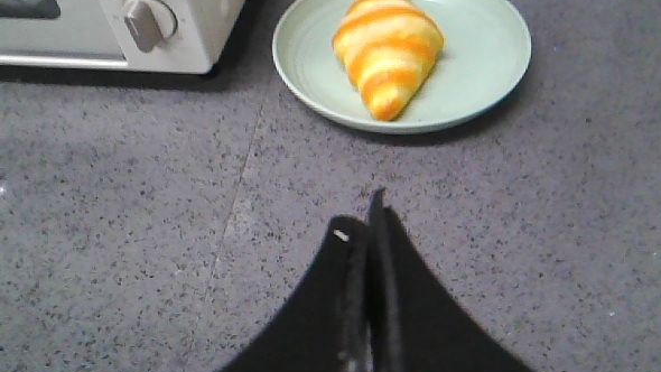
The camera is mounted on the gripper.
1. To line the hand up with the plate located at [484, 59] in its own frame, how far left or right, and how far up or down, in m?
Right 0.095 meters / down 0.046 meters.
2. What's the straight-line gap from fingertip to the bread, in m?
0.287 meters.
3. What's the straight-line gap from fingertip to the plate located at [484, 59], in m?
0.334 meters.
